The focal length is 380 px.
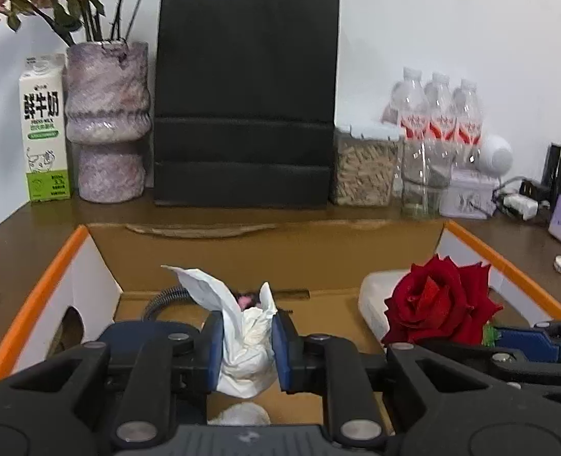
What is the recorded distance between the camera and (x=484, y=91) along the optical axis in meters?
0.649

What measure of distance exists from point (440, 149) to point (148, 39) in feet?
1.726

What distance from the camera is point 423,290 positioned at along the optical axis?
172 mm

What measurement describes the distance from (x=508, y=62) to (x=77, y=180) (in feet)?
2.782

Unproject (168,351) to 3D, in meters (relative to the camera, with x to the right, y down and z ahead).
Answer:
(-0.027, 0.031, 0.089)

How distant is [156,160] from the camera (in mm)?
521

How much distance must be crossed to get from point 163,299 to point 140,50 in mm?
379

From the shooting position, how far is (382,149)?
0.561m

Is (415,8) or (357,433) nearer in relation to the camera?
(357,433)

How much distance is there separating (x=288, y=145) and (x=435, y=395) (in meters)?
0.490

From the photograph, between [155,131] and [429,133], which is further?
[429,133]

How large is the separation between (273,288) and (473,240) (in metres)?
0.184

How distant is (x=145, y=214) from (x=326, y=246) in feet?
0.962

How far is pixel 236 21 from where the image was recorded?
47.1 centimetres

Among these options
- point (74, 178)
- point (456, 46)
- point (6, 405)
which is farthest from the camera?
point (456, 46)

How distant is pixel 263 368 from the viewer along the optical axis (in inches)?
5.15

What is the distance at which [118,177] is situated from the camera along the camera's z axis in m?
0.532

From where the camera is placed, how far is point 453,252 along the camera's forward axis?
331mm

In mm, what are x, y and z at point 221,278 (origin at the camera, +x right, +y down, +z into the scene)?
(-50, 44, 325)

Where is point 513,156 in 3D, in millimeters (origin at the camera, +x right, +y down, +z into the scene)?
(459, -137, 643)

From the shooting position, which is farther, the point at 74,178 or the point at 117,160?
the point at 74,178

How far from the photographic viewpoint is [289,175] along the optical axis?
21.62 inches

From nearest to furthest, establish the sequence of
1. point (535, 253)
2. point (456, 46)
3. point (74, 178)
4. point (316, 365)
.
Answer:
point (316, 365) < point (535, 253) < point (74, 178) < point (456, 46)
